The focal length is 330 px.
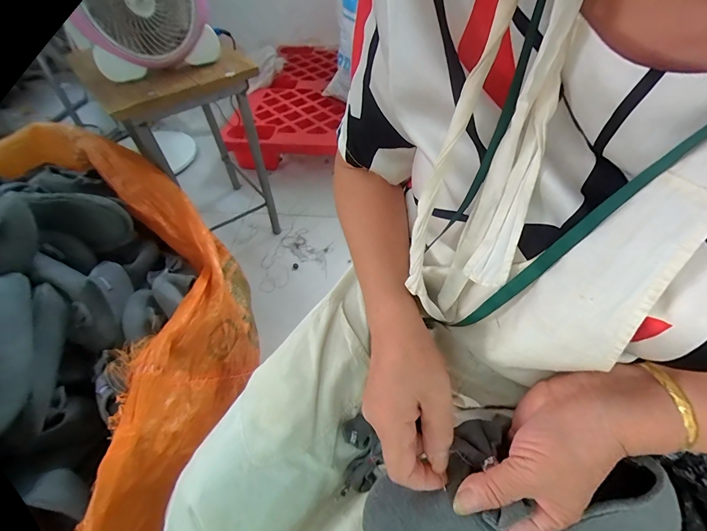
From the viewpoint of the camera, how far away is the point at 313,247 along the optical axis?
1.08m

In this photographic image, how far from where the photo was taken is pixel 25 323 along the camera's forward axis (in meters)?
0.51

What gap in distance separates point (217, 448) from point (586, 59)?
1.297 feet

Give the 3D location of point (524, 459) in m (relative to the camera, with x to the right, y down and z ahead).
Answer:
(0.118, 0.134, 0.230)

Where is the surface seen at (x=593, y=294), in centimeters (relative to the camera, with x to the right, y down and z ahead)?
(13.0, 1.6, 18.1)

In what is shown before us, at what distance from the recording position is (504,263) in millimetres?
217

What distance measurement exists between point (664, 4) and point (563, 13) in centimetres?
3.6

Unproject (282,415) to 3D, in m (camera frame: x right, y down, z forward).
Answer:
(-0.071, 0.149, 0.332)

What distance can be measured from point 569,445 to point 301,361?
0.25m

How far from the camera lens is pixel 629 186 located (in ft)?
0.50

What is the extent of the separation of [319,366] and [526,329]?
21.8 cm

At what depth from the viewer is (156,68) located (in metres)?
0.77

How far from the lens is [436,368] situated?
0.26 m

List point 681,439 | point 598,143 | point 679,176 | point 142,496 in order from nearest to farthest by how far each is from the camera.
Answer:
point 679,176
point 598,143
point 681,439
point 142,496

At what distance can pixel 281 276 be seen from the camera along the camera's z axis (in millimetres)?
1010

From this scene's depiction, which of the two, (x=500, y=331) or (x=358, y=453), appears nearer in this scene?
(x=500, y=331)

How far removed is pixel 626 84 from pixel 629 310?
0.11 metres

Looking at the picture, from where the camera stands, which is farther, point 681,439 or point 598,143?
point 681,439

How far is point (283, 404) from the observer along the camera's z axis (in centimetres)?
33.9

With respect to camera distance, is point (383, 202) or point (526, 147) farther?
point (383, 202)

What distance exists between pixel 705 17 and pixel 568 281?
0.397 ft

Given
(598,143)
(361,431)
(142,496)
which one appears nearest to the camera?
(598,143)

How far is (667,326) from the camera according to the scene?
172mm
